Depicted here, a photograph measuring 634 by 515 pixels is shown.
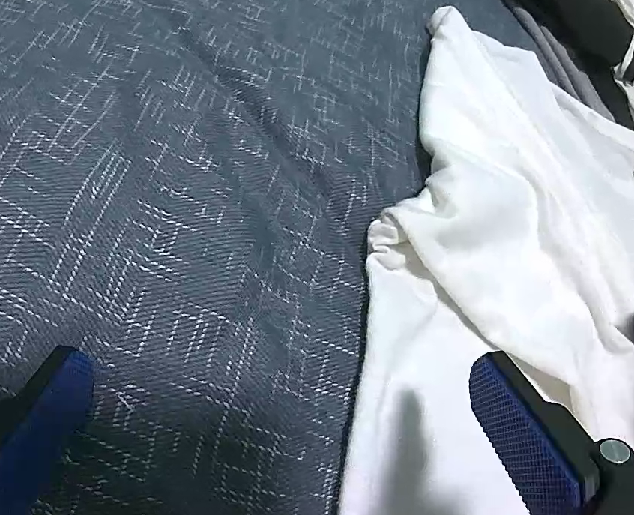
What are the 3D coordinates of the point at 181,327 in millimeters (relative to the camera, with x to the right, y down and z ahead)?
(-38, 20, 127)

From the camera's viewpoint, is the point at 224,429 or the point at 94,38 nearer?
the point at 224,429

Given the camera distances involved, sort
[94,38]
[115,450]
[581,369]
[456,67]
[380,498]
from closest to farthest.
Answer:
1. [115,450]
2. [380,498]
3. [94,38]
4. [581,369]
5. [456,67]

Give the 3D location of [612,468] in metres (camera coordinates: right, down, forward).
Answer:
(0.051, 0.037, 0.062)

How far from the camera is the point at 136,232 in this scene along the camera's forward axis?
0.434 ft

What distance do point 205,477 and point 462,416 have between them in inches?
3.71

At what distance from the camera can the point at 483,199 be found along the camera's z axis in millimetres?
202

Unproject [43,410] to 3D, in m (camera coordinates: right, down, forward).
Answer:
(-0.051, 0.031, 0.074)

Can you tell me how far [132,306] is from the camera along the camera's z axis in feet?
0.401

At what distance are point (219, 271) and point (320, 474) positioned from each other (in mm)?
69

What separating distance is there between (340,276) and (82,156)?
0.096 meters

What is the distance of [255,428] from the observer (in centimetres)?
12.4

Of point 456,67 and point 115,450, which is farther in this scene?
point 456,67

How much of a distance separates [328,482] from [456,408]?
0.057 meters

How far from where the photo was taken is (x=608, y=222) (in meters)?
0.301

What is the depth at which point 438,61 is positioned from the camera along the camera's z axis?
254 mm

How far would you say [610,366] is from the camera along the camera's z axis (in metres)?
0.217

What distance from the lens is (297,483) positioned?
0.402 feet

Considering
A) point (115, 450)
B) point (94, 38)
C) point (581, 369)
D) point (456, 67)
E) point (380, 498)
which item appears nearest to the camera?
point (115, 450)

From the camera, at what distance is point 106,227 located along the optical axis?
0.419 ft

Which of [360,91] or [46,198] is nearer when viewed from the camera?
[46,198]

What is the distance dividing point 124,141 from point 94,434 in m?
0.095

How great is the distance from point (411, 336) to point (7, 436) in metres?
0.132
